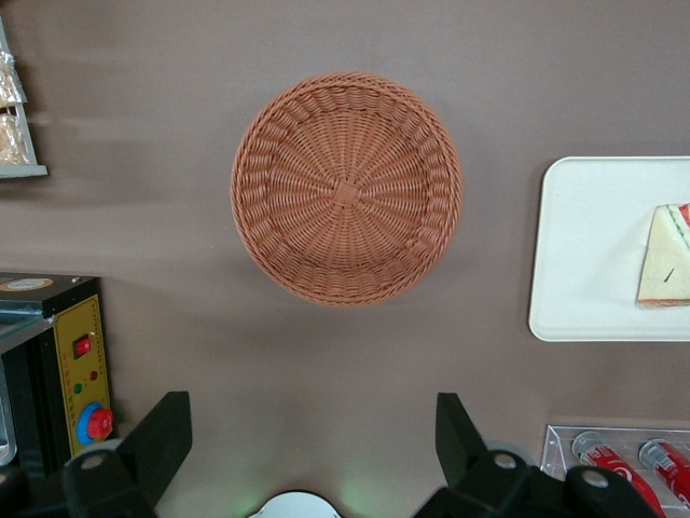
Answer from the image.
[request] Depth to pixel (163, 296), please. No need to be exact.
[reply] 62 centimeters
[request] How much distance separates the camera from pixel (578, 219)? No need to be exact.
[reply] 58 centimeters
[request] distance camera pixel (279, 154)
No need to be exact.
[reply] 56 centimeters
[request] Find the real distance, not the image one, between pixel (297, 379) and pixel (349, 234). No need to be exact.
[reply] 24 centimeters
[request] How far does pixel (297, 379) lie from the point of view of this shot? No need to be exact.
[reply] 65 centimeters
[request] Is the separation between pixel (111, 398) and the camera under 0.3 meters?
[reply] No
